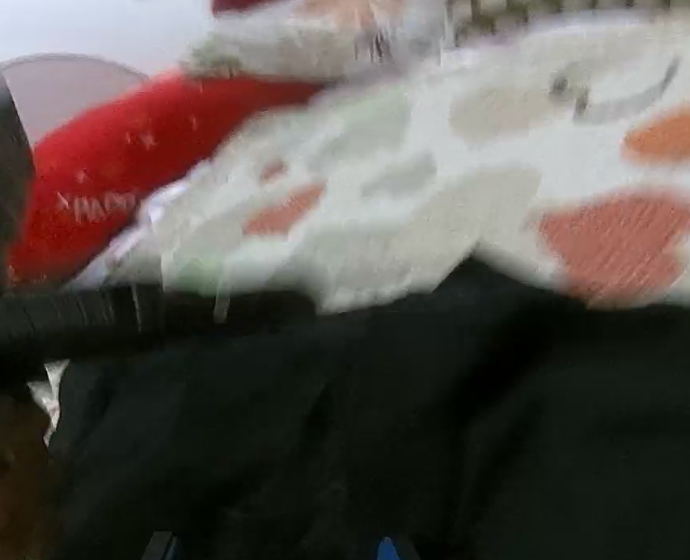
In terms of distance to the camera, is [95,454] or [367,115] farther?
[367,115]

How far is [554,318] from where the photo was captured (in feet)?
0.55

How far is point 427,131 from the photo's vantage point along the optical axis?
0.44 metres

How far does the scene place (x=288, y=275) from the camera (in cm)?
34.9

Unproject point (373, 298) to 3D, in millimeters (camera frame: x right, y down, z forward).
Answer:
(16, 10, 276)

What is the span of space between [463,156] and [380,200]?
73 mm

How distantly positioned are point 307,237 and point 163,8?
2.21m

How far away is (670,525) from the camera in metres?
0.10

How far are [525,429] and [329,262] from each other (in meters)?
0.21

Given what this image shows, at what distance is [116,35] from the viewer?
1.80m

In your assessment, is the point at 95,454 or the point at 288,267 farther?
the point at 288,267

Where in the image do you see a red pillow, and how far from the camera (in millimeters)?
[140, 162], 783 millimeters

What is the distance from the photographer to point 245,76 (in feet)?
2.60

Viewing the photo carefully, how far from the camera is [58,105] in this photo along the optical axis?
156.4cm

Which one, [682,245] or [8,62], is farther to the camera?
[8,62]

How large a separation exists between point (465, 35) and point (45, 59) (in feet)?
5.31

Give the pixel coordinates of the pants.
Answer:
(552, 461)

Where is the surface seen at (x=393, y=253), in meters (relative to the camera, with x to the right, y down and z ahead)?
(0.029, -0.017, 0.304)

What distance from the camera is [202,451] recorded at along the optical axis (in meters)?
0.21
